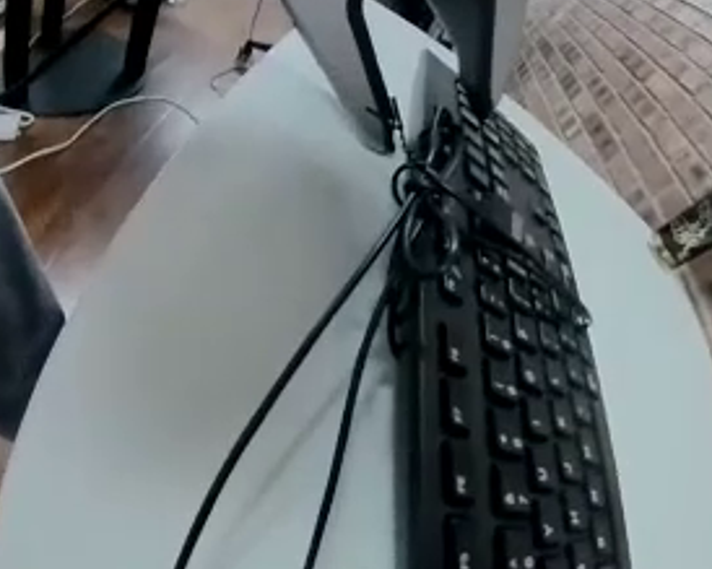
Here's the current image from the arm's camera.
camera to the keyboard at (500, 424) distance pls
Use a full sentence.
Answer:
From the viewpoint of this photo, the keyboard at (500, 424) is 4.4 in away.
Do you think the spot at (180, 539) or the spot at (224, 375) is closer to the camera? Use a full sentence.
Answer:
Comparing the spot at (180, 539) and the spot at (224, 375), the smaller distance from the camera belongs to the spot at (180, 539).
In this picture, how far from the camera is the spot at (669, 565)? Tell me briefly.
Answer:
The depth of the spot at (669, 565) is 5.7 in.
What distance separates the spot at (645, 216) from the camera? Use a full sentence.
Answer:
Looking through the camera, the spot at (645, 216) is about 24.4 in away.
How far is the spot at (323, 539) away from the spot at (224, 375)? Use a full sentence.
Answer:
The distance from the spot at (323, 539) to the spot at (224, 375) is 2.2 in.
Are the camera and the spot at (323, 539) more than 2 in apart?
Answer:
Yes.
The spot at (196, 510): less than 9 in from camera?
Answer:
Yes.
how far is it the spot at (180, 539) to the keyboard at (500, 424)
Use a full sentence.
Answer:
The vector from the spot at (180, 539) to the keyboard at (500, 424) has a length of 3.9 in.
